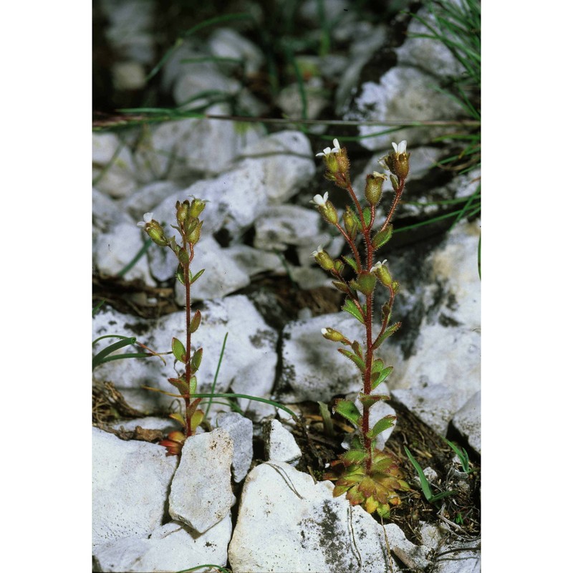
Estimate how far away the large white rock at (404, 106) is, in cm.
39.1
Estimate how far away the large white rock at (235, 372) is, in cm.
35.6
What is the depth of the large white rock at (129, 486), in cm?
33.3
